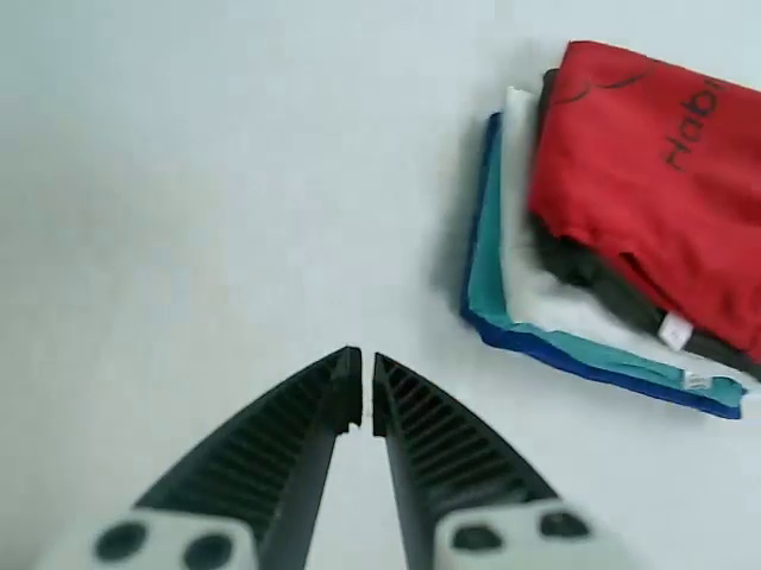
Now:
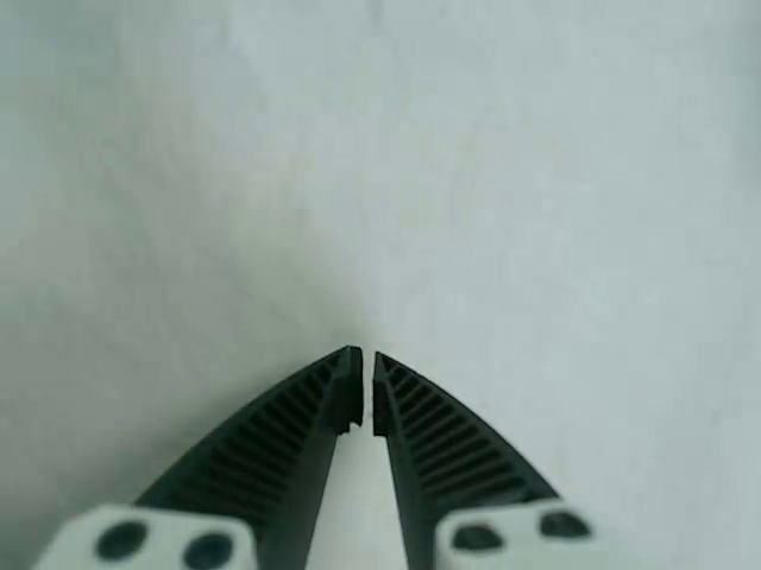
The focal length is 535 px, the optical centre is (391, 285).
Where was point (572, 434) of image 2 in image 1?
[347, 505]
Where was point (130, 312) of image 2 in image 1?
[125, 490]
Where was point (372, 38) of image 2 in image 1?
[222, 333]
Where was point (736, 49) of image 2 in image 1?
[404, 298]
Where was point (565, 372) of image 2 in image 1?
[339, 475]
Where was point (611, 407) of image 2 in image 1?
[364, 488]
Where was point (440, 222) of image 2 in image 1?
hidden
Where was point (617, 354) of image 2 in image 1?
[364, 461]
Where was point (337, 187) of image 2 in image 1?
[215, 409]
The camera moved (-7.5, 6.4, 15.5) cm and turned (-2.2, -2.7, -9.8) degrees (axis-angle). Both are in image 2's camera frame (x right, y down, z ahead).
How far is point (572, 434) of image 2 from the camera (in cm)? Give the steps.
Match in image 1: (347, 505)
Lens distortion: small
With the camera's turn undone = (347, 505) rotated by (2.2, 2.7, 9.8) degrees = (338, 472)
Parallax in x = 338 - 572 = -234 px
Pixels from centre = 338 - 391 = -53 px
Depth = (focal length · move right - pixels from centre · move ahead) / parallax = (535 · (-7.5) - (-53) · 15.5) / (-234) = (-4012.5 - (-821.5)) / (-234) = -3191 / (-234) = 13.6 cm
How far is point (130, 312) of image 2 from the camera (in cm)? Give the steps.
Match in image 1: (125, 490)
Lens distortion: small
With the camera's turn undone = (125, 490) rotated by (2.2, 2.7, 9.8) degrees = (131, 418)
Parallax in y = 418 - 312 = 106 px
Pixels from centre = 418 - 285 = 133 px
Depth = (focal length · move down - pixels from centre · move ahead) / parallax = (535 · 6.4 - 133 · 15.5) / 106 = (3424 - 2061.5) / 106 = 1362.5 / 106 = 12.9 cm
